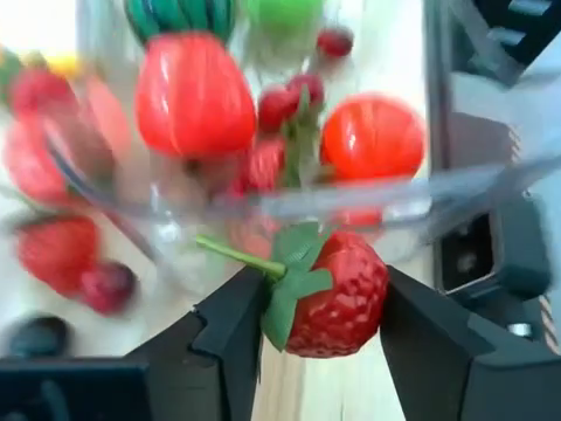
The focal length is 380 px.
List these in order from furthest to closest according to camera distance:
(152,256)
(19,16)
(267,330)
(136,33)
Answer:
(19,16), (136,33), (152,256), (267,330)

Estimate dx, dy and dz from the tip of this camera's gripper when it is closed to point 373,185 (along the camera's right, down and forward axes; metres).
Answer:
(0.034, -0.032, 0.076)

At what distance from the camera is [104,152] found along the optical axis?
18.5 centimetres

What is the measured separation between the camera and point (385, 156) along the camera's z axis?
0.600ft

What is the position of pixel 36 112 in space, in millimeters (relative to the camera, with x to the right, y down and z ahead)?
(-126, -50, 195)

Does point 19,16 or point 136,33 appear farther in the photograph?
point 19,16

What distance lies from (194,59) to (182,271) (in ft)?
0.33

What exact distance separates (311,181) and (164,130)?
7.6 cm

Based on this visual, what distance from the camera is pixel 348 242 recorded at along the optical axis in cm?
9.4

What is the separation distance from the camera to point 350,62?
0.910ft

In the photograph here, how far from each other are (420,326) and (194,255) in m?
0.13

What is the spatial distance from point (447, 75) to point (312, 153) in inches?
6.20

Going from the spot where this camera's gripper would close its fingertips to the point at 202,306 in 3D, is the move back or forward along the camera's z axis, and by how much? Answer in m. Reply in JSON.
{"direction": "back", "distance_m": 0.032}

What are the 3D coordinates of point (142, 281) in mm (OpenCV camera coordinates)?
(-66, 34, 181)

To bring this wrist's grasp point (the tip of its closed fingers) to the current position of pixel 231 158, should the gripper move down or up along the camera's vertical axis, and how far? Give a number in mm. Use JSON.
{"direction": "up", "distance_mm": 46}

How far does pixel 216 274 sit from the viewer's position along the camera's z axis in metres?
0.19

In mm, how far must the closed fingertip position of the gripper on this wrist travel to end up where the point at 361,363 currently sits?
90

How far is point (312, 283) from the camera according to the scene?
0.09 metres

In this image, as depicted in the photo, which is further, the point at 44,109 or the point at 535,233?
the point at 44,109

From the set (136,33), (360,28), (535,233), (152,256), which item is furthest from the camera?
(360,28)

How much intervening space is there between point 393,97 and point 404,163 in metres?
0.10

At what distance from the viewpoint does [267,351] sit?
174mm

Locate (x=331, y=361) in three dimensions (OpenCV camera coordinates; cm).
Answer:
(2.4, 7.1, 17.6)

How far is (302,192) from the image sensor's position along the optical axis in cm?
19.2

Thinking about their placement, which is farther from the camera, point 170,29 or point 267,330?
point 170,29

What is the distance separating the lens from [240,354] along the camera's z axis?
71 mm

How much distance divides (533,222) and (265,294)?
0.13m
